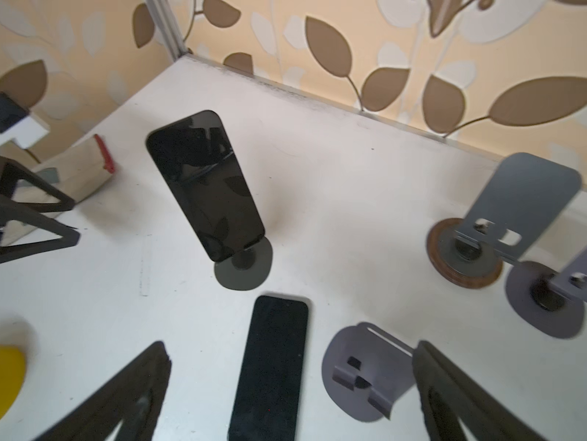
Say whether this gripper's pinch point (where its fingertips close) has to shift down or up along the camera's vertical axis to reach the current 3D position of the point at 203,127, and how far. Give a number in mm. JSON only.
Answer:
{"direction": "up", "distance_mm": 131}

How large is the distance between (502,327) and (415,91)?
348 millimetres

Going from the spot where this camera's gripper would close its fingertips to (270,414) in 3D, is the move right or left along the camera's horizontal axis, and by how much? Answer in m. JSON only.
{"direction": "left", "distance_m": 0.023}

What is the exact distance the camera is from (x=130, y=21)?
528 millimetres

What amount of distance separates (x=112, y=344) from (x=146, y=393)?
0.298m

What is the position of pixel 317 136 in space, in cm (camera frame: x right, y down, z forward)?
(4.3, -14.5, 45.5)

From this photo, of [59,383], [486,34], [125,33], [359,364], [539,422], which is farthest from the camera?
[125,33]

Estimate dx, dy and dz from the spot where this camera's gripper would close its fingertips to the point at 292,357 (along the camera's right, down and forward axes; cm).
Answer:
(0.1, 10.0, 19.6)

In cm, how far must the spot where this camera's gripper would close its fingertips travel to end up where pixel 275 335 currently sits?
22.4

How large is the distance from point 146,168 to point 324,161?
32.2cm

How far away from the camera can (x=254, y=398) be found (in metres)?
0.275

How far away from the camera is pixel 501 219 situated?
0.887ft

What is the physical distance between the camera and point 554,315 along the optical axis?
30.2 cm

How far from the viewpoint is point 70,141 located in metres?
0.520

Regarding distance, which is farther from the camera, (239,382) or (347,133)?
(347,133)

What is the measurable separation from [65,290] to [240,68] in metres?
0.527

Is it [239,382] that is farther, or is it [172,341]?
[172,341]

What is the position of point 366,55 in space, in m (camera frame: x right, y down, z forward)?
(0.125, -0.264, 0.424)

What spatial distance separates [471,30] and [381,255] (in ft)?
1.016

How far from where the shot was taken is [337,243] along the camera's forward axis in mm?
357

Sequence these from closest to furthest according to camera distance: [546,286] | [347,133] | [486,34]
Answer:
[546,286], [486,34], [347,133]

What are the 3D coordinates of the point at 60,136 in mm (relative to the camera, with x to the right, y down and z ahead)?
(-491, -165, 502)

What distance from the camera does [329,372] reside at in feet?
0.931

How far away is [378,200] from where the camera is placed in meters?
0.387

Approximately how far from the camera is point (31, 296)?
33.8 centimetres

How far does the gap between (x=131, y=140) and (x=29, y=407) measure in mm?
399

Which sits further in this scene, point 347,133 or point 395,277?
point 347,133
